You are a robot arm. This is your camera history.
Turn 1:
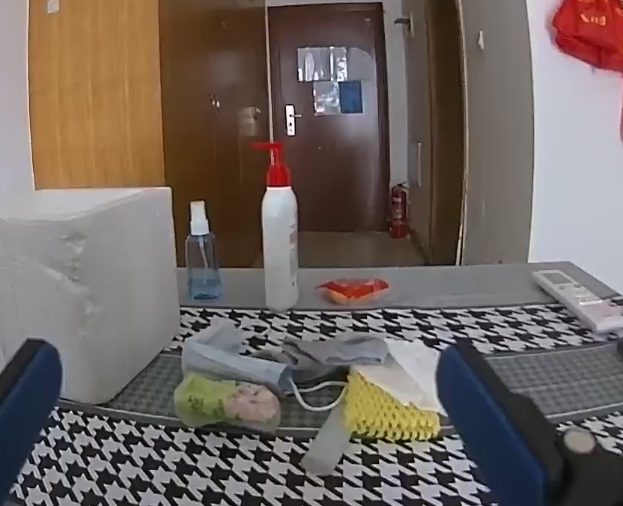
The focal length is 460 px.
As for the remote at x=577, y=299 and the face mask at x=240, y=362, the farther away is the remote.
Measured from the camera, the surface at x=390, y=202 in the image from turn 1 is 4.06 m away.
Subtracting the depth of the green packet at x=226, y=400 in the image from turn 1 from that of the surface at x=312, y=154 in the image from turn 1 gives 3.67 m.
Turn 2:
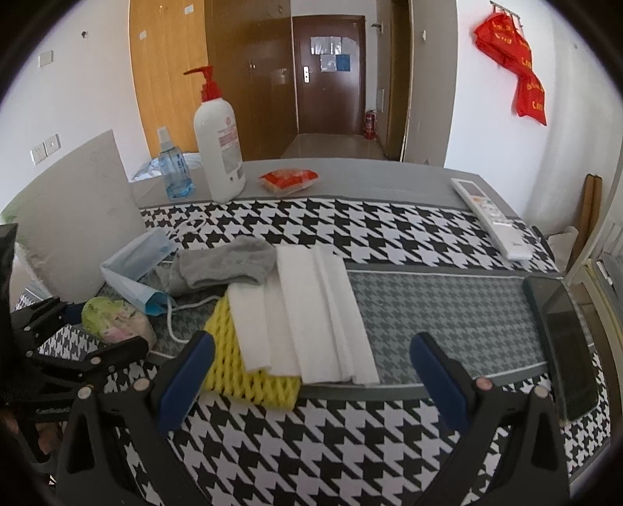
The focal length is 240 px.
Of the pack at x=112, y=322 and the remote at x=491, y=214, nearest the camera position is the pack.
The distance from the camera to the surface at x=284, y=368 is 0.13 m.
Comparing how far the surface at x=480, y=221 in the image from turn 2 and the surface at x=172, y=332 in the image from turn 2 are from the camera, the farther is the surface at x=480, y=221 in the image from turn 2.
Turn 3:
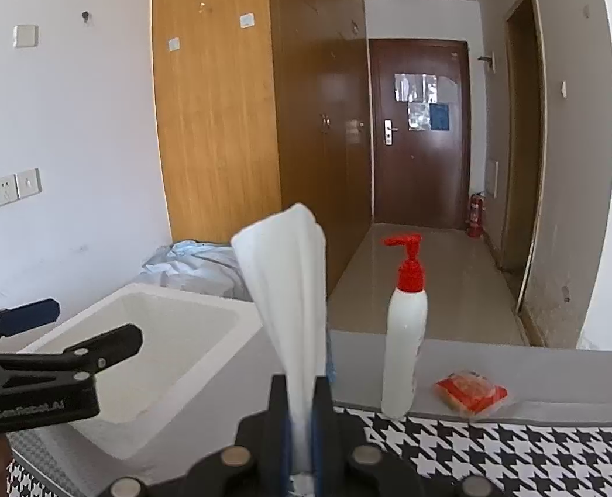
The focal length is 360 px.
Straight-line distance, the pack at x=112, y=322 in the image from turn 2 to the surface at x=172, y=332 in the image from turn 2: 0.06 m.
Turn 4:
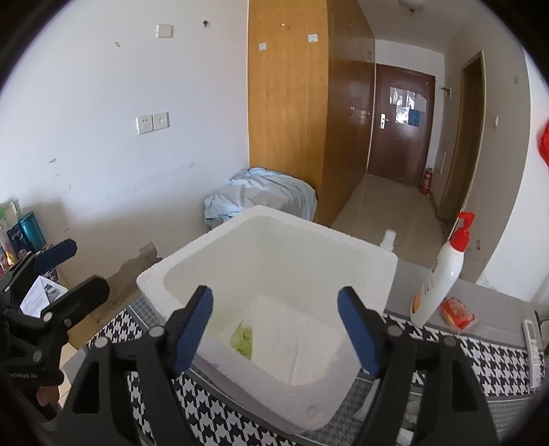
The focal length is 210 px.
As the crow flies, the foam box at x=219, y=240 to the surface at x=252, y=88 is 1.44 m.
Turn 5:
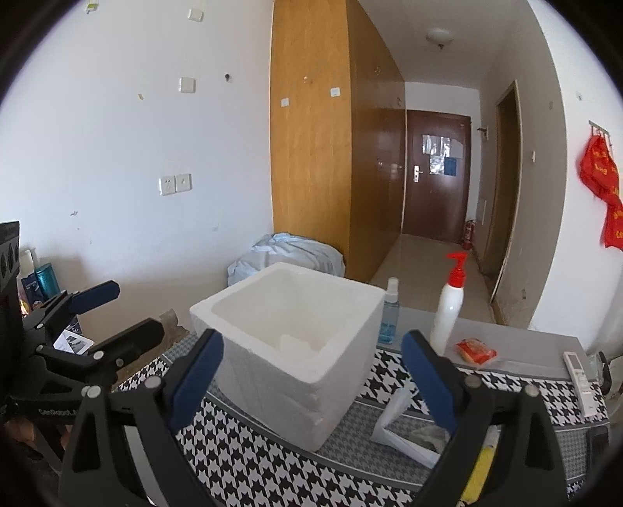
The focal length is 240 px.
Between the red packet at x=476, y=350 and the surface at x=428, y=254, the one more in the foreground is the red packet at x=476, y=350.
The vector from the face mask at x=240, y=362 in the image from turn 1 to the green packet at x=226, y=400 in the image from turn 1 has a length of 0.04 m.
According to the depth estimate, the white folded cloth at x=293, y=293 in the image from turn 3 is 0.14 m from the camera.
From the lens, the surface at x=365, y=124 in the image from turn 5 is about 1.41 m away.
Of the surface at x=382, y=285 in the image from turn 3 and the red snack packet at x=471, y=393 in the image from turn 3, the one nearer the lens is the red snack packet at x=471, y=393 in the image from turn 3.
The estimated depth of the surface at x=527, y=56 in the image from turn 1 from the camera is 1.30 m.
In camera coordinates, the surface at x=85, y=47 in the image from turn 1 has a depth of 1.43 m.
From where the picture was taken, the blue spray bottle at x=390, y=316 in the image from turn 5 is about 0.41 m away.
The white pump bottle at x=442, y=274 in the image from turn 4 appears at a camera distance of 0.22 m.
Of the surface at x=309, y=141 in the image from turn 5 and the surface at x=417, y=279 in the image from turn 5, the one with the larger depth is the surface at x=417, y=279 in the image from turn 5.
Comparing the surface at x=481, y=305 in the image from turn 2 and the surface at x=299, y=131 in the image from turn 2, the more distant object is the surface at x=299, y=131 in the image from turn 2.
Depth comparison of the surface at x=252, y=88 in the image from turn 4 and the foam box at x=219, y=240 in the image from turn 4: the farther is the surface at x=252, y=88 in the image from turn 4.
